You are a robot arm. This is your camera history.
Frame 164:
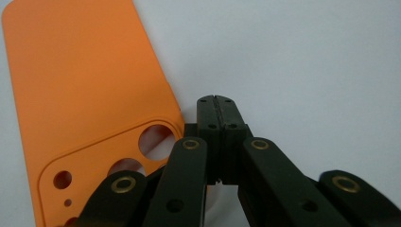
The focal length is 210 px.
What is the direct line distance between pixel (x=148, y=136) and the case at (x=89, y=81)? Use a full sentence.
Pixel (x=148, y=136) and the case at (x=89, y=81) are 4.4cm apart.
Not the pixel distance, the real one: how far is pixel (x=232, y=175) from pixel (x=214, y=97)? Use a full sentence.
The estimated distance from pixel (x=214, y=97) to pixel (x=232, y=175) is 3.9cm.
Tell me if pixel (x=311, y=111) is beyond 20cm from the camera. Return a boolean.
False
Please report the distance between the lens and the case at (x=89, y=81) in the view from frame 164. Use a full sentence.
The distance from the camera to the case at (x=89, y=81) in the view from frame 164 is 10.9cm.
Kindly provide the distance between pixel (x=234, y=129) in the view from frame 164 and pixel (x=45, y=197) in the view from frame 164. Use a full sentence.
Pixel (x=45, y=197) in the view from frame 164 lies at a distance from pixel (x=234, y=129) in the view from frame 164 of about 9.7cm.
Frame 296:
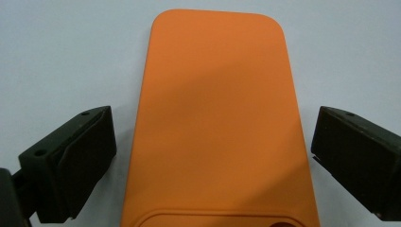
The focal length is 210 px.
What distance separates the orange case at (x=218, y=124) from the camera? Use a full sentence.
The distance from the camera to the orange case at (x=218, y=124) is 9.3cm.
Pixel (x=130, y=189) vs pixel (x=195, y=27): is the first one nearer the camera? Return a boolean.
True
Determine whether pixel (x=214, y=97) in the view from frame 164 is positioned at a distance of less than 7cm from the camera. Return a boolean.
False
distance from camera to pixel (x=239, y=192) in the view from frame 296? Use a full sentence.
From the lens, pixel (x=239, y=192) in the view from frame 296 is about 7.4cm away.
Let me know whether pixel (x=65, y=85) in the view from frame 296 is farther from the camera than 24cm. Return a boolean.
False
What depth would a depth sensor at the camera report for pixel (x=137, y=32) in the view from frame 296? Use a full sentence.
The camera is separated from pixel (x=137, y=32) in the view from frame 296 by 12.6cm.
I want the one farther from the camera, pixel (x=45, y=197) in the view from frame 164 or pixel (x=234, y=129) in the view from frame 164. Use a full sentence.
As for pixel (x=45, y=197) in the view from frame 164 and pixel (x=234, y=129) in the view from frame 164, the farther away is pixel (x=45, y=197) in the view from frame 164.
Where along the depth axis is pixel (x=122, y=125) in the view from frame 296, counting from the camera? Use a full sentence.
Pixel (x=122, y=125) in the view from frame 296 lies at roughly 10.2cm from the camera.
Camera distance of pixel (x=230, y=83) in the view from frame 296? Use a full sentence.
The depth at pixel (x=230, y=83) in the view from frame 296 is 9.7cm.
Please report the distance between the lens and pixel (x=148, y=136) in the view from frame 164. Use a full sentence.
The range from the camera to pixel (x=148, y=136) in the view from frame 164 is 10.3cm.
